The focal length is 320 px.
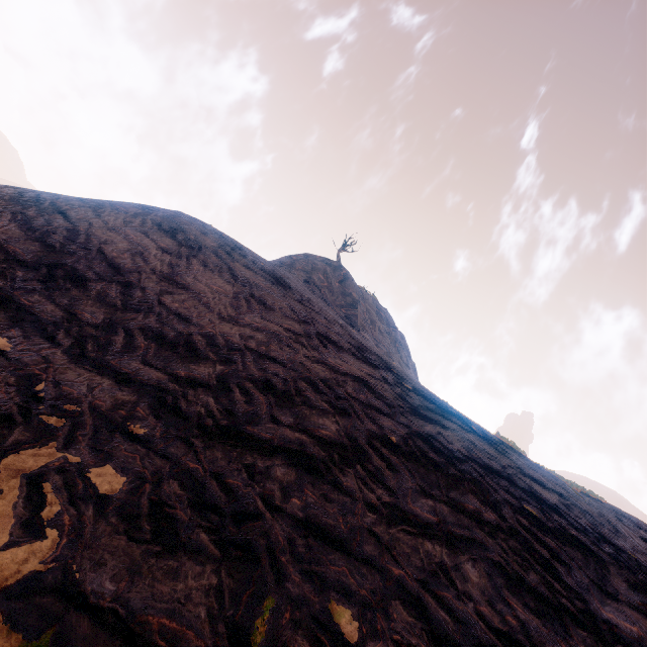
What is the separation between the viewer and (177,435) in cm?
507

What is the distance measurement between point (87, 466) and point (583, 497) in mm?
11835

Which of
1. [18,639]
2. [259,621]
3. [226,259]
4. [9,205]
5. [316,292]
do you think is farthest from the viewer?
[316,292]

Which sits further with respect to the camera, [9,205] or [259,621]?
[9,205]

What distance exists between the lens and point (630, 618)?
15.9 feet

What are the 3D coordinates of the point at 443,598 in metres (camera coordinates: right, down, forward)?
(1.47, 3.38, 3.97)

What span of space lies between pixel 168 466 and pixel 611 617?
673cm

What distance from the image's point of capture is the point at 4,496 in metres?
3.07

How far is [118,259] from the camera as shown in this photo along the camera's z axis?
406 inches

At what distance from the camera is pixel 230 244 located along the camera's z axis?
1694 centimetres

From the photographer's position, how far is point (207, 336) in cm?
870

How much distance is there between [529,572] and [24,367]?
846 centimetres

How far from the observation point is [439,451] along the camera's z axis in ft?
24.0

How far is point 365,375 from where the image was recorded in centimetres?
991

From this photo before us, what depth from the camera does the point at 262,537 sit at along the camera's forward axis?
153 inches

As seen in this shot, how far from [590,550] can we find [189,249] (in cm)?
1475

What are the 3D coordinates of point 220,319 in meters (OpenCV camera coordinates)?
(-3.10, -0.11, 9.78)

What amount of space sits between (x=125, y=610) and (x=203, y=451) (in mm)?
2328

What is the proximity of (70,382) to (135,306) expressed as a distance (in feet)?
12.5

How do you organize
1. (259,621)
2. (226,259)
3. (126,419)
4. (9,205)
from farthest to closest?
(226,259)
(9,205)
(126,419)
(259,621)

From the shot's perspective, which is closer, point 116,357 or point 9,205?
point 116,357

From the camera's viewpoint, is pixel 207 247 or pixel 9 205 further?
pixel 207 247

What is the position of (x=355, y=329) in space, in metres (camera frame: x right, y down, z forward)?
(2.32, 0.40, 23.53)
